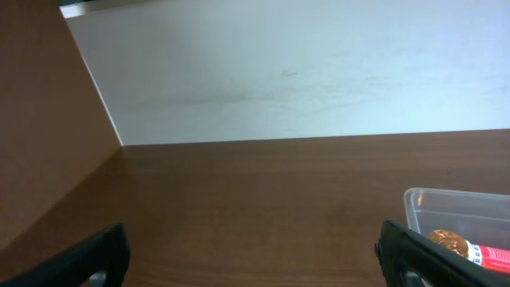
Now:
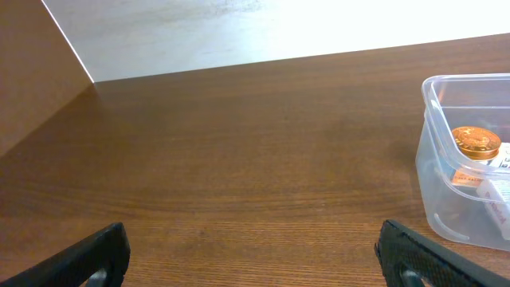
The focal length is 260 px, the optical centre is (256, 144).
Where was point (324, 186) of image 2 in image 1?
[327, 271]
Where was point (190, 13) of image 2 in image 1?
[215, 98]
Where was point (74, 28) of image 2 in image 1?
[115, 102]
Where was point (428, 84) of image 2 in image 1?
[409, 193]
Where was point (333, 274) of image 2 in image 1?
out of view
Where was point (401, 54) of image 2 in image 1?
[394, 142]
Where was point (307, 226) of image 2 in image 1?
out of view
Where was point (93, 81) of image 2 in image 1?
[122, 145]
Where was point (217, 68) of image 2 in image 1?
[233, 142]
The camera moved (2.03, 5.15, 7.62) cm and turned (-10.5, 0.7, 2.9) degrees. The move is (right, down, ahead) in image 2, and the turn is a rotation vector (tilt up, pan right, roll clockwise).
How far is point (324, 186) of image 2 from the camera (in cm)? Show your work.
Same point in image 1: (327, 271)
Lens distortion: small
Corrected for the turn = (327, 271) rotated by (10.5, -0.7, -2.9) degrees = (324, 213)
Shift in y = 213 - 186 = 27 px
Pixels from centre = 213 - 144 = 69 px
Depth = (focal length * move down - pixels from centre * move ahead) / shift = (260 * 5.15 - 69 * 7.62) / 27 = (1339 - 525.78) / 27 = 813.22 / 27 = 30.1 cm
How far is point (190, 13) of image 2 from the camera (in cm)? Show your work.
Same point in image 1: (215, 98)
Lens distortion: small
Corrected for the turn = (215, 98) rotated by (10.5, -0.7, -2.9) degrees = (206, 49)
Shift in y = 49 - 13 = 36 px
Pixels from centre = 49 - 144 = -95 px
Depth = (focal length * move down - pixels from centre * move ahead) / shift = (260 * 5.15 - (-95) * 7.62) / 36 = (1339 - (-723.9)) / 36 = 2062.9 / 36 = 57.3 cm
